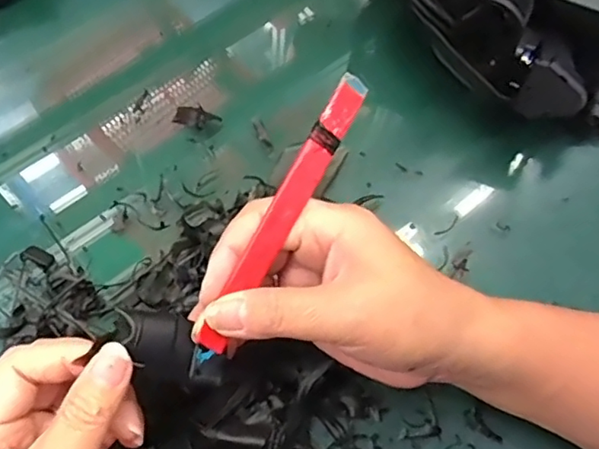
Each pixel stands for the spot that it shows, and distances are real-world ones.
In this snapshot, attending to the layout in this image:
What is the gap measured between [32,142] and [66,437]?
664 mm

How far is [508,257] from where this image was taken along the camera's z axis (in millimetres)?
397

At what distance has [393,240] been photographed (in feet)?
0.884

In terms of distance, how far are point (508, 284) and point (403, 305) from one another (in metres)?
0.168

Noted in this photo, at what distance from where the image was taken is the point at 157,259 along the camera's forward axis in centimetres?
36.9

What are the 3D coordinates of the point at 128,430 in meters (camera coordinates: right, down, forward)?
(-0.074, 0.089, 0.251)

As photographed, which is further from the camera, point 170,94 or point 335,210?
point 170,94

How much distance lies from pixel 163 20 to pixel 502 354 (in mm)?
749

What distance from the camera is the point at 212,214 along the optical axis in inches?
15.38

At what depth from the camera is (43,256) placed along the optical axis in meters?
0.367

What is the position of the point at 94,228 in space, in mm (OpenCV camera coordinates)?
(-137, 3, 388)

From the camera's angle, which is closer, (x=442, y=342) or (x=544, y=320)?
(x=442, y=342)

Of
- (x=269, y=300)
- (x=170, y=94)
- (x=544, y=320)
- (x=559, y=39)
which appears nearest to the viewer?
(x=269, y=300)

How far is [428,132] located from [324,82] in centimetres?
37.7

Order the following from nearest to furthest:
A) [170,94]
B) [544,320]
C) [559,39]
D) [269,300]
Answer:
[269,300] < [544,320] < [559,39] < [170,94]

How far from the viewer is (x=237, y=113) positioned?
0.812 meters

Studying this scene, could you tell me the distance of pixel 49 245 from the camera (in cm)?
38.4

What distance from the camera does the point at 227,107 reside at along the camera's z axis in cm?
81.6

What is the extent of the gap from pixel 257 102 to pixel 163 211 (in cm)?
46.1

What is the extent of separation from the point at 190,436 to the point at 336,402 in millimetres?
86

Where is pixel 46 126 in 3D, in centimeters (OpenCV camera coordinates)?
(-35.0, -13.5, 79.8)

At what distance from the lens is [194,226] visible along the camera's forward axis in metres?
0.382

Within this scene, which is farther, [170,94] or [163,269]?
[170,94]
